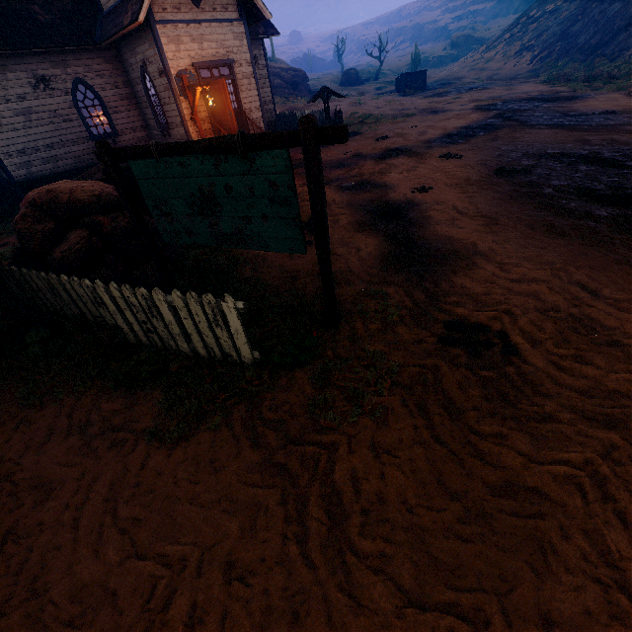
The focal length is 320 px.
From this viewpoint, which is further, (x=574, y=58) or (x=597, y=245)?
(x=574, y=58)

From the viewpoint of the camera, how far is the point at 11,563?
8.00 ft

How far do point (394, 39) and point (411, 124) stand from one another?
268ft

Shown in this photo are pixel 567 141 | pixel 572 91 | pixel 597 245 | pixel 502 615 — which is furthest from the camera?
pixel 572 91

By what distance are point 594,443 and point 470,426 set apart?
0.91m

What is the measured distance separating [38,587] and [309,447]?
2185 millimetres

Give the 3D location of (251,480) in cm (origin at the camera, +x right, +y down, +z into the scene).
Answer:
(-55, 140, 269)

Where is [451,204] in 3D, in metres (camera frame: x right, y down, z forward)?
(3.03, -2.48, 7.05)

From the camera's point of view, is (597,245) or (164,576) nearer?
(164,576)

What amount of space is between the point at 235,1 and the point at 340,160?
7.71 metres

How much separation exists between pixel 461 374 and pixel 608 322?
1925mm

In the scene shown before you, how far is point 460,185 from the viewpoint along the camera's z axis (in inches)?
317

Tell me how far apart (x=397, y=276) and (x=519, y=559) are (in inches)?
143

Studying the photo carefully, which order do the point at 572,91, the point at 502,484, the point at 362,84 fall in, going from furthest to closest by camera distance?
1. the point at 362,84
2. the point at 572,91
3. the point at 502,484

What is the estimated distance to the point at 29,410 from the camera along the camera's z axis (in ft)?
12.3

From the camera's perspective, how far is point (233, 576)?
7.13 feet

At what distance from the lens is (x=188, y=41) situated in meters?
11.9

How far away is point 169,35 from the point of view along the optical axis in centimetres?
1143

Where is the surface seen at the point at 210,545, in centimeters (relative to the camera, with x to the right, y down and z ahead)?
(-78, 171, 235)

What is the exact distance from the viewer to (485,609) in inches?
73.9

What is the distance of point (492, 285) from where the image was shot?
440 cm

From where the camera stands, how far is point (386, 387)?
128 inches

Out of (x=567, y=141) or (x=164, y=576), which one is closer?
(x=164, y=576)
